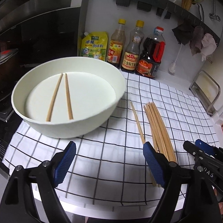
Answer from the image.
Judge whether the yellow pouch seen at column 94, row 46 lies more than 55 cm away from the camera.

No.

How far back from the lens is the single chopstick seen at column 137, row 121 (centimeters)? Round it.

Somewhere near 27 cm.

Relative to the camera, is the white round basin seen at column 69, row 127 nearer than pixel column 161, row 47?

Yes.

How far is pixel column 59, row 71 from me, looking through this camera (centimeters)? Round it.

Looks like 33 cm.

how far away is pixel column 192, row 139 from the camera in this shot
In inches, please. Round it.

Depth: 10 in.

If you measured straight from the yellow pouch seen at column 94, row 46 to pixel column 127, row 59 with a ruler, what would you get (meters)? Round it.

It comes to 0.17 m.

